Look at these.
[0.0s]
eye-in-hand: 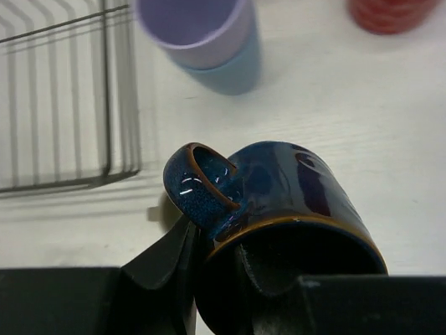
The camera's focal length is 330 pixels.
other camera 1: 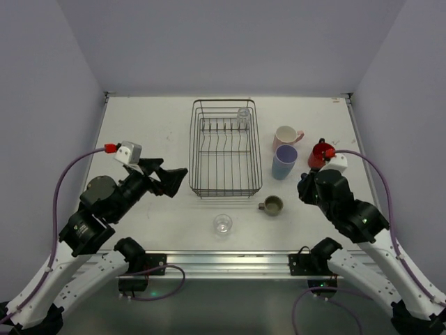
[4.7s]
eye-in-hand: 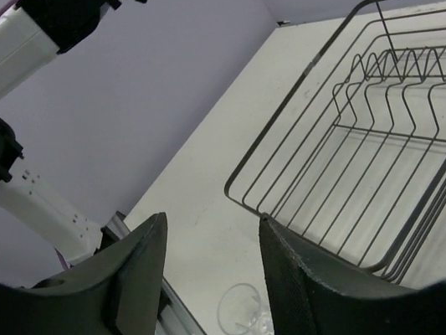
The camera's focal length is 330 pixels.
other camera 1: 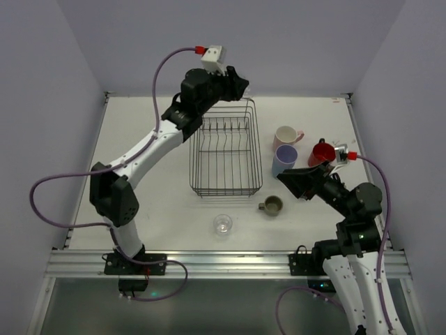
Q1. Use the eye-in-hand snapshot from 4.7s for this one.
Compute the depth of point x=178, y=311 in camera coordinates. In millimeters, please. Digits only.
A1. 546

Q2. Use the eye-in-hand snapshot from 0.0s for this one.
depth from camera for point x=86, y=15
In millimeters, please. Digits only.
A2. 406

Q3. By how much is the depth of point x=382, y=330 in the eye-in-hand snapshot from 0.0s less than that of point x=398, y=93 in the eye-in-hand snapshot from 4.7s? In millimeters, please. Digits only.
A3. 491

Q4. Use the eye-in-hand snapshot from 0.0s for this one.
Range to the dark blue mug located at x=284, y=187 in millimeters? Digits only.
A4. 108

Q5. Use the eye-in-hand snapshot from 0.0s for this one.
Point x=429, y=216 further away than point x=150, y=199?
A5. no

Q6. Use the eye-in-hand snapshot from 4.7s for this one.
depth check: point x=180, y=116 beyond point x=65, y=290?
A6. yes

